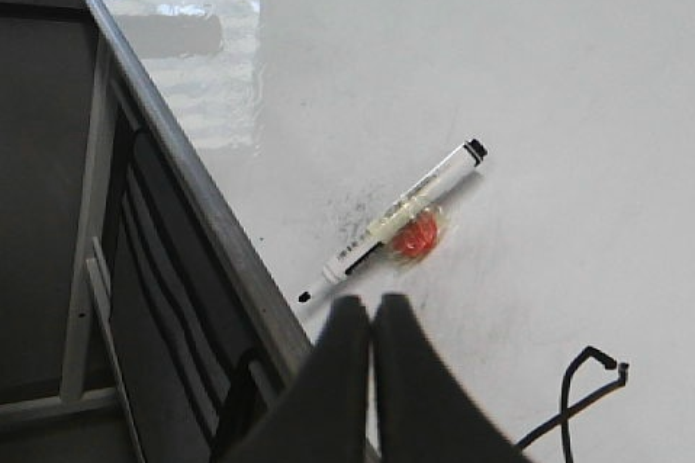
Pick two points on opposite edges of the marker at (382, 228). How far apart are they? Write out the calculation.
Actual span ≈ 12.2 cm
Edge pixels: (325, 277), (480, 146)
Span in pixels = √((480 - 325)² + (277 - 146)²) = 203 px
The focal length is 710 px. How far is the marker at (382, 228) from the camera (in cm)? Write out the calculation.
Distance = focal length × actual span / span in pixels = 710 × 12.2 / 203 = 42.7 cm
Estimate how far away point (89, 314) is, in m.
1.216
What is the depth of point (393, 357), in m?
0.091
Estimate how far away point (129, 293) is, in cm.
84.6
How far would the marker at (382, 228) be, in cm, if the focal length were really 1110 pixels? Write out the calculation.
Distance = focal length × actual span / span in pixels = 1110 × 12.2 / 203 = 66.7 cm
